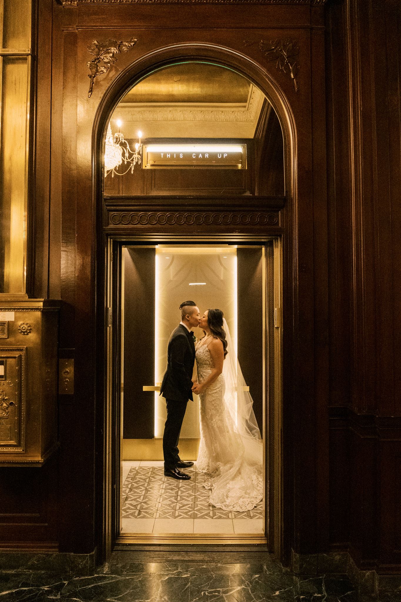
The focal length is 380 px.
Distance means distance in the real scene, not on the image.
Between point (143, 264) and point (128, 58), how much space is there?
98.1 inches

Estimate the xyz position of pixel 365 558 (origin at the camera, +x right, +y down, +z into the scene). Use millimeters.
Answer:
(1074, 1677, 2506)

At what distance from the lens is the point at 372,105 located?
263cm

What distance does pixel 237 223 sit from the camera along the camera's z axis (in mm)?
2793

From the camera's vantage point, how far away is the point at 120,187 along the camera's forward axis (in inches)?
121

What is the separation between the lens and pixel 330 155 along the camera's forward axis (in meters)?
2.78

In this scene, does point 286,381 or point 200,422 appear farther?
point 200,422

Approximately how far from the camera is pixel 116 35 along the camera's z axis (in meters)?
2.79

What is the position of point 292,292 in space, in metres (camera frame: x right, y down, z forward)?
(0.65, -0.06, 2.73)

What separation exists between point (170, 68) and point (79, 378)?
2.41 meters

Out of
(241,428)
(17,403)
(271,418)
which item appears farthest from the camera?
(241,428)

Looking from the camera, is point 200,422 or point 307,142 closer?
point 307,142

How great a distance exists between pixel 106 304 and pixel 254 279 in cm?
257

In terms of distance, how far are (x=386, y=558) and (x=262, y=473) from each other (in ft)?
3.97

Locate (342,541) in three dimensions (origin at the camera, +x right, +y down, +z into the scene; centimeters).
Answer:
(98, 166, 266)

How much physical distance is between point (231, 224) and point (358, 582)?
2.53 m

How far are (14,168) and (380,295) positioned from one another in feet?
8.91

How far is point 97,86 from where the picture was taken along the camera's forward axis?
2779 millimetres

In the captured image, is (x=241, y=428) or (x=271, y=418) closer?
(x=271, y=418)

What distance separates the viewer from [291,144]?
2758mm

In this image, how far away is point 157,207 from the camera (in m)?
2.77

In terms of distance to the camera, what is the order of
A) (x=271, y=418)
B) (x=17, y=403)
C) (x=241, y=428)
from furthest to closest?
(x=241, y=428) > (x=271, y=418) > (x=17, y=403)

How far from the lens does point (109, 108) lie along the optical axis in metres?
2.82
